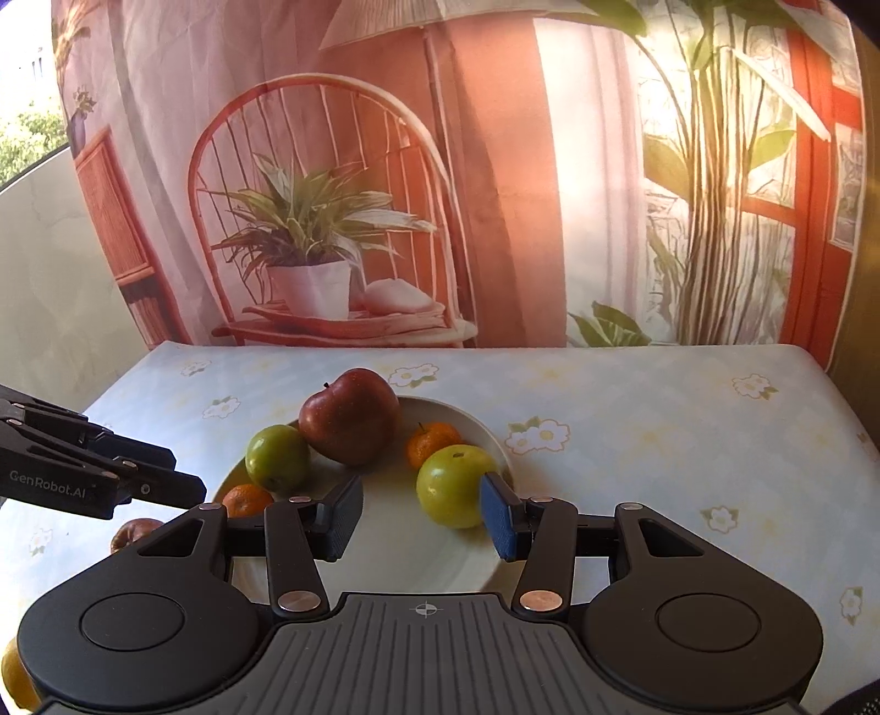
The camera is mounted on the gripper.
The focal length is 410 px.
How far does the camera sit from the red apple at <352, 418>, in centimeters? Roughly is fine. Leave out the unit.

25

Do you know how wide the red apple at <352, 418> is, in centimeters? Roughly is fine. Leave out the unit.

6

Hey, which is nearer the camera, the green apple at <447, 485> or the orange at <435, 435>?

green apple

